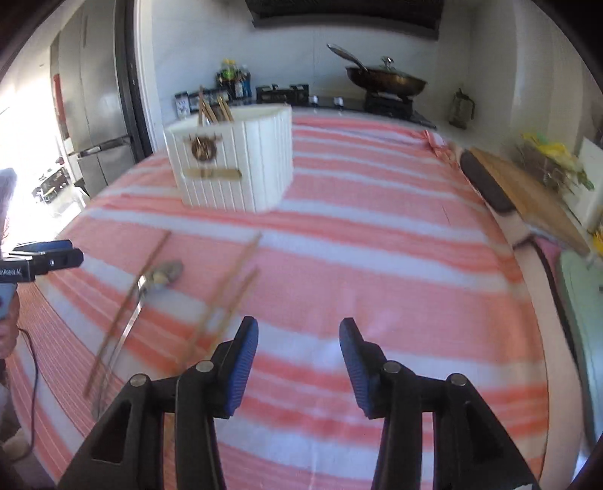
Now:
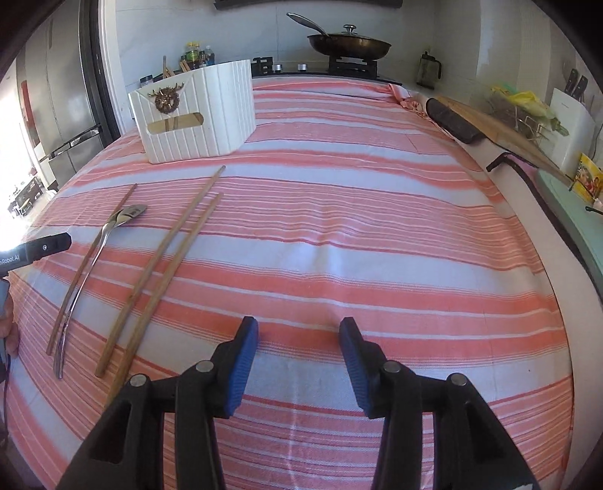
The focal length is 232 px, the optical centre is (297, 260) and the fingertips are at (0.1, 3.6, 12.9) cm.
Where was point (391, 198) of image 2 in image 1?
[419, 286]
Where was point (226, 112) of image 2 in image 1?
[265, 170]
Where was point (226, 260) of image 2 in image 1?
[264, 348]
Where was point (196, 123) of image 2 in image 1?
[233, 177]
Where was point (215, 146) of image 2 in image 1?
[252, 202]
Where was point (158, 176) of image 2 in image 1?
[193, 227]
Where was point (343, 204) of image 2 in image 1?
[375, 295]
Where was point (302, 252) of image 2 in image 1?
[333, 348]
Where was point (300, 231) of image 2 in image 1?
[332, 326]
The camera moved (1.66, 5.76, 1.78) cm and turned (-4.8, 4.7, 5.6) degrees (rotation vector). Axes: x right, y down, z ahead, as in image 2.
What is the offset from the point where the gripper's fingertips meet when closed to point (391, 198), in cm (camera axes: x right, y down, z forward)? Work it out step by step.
Match in image 1: (419, 286)
Lens distortion: too large to triangulate
Depth by eye ≈ 19.9 cm
Right of the camera ≈ 8.8 cm
Down from the camera ≈ -5.8 cm
Offset = (right, down, depth) − fingertips = (8.8, -5.8, 19.9) − (0.1, 3.6, 12.9) = (8.7, -9.4, 7.0) cm
Between the fingers? no
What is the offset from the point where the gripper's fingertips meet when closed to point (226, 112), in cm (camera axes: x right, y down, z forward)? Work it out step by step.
Match in image 1: (265, 170)
Lens distortion: too large to triangulate
Depth by eye ≈ 22.9 cm
Right of the camera ≈ -8.6 cm
Down from the camera ≈ -17.8 cm
Offset = (right, down, depth) − fingertips = (-8.6, -17.8, 22.9) − (0.1, 3.6, 12.9) = (-8.7, -21.4, 10.0) cm
Between the fingers? no
